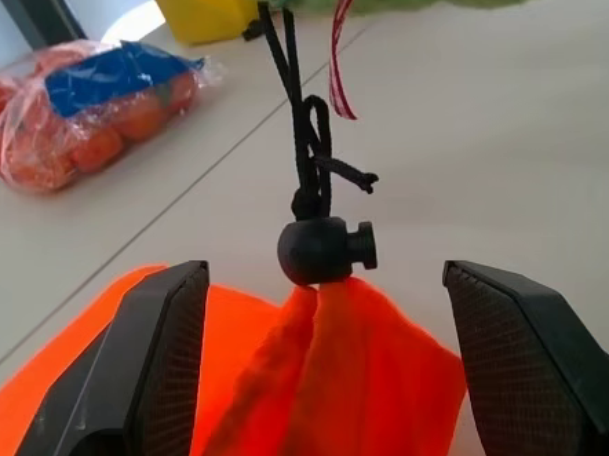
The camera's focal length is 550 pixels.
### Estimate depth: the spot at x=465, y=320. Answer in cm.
Approx. 10.3 cm.

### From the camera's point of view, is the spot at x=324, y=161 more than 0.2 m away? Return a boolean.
False

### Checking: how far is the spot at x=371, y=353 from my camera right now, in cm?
Approx. 10.6 cm.

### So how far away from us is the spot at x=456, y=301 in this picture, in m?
Approx. 0.108 m.

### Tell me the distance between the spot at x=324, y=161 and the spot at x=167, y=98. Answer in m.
Approx. 0.299 m.

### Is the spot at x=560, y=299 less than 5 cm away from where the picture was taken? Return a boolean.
False

